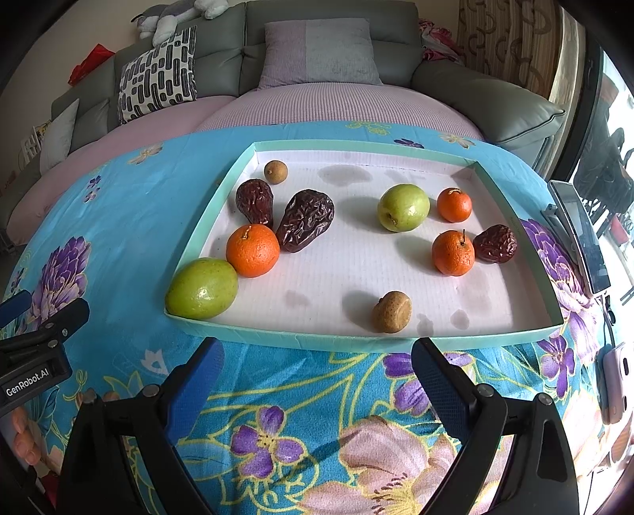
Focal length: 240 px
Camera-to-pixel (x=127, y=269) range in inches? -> Around 7.2 inches
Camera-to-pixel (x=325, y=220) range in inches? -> Around 7.0 inches
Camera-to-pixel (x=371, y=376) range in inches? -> Around 5.1 inches
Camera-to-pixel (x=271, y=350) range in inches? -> Around 5.6 inches
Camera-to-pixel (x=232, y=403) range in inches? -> Around 4.7 inches
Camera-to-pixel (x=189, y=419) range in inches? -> Around 2.5 inches
